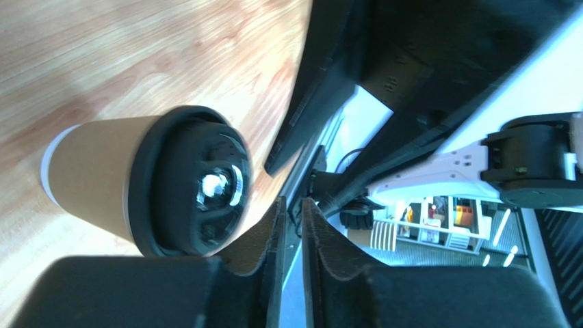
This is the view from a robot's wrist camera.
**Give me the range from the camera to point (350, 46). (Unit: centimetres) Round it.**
13 cm

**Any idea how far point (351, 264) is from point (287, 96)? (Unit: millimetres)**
436 mm

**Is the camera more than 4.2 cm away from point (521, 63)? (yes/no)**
yes

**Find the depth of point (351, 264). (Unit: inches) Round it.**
3 in

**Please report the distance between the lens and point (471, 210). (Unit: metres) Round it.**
4.23 m

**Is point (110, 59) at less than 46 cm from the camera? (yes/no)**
yes

